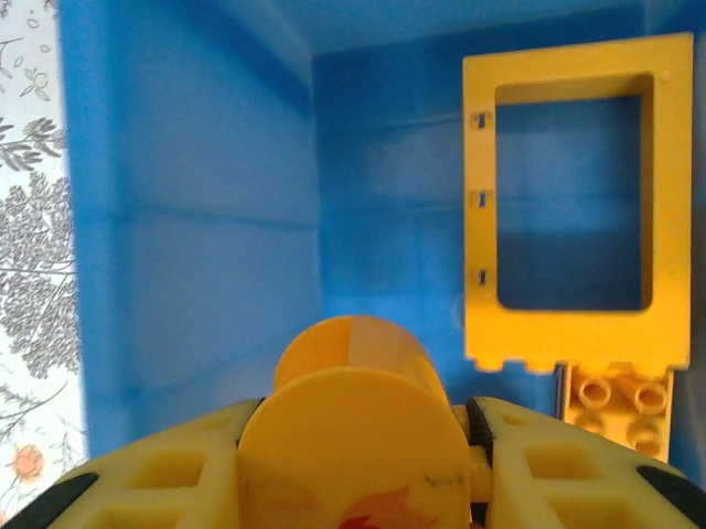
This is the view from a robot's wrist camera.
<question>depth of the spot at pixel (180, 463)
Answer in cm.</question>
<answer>7.0 cm</answer>
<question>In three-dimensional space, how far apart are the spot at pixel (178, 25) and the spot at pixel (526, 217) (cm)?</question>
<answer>12.7 cm</answer>
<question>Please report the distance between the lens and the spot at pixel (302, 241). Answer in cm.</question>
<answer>16.7 cm</answer>
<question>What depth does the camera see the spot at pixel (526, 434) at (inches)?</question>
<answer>2.9 in</answer>
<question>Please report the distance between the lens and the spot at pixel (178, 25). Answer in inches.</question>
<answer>4.0 in</answer>
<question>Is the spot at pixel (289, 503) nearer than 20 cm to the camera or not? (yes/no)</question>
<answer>yes</answer>
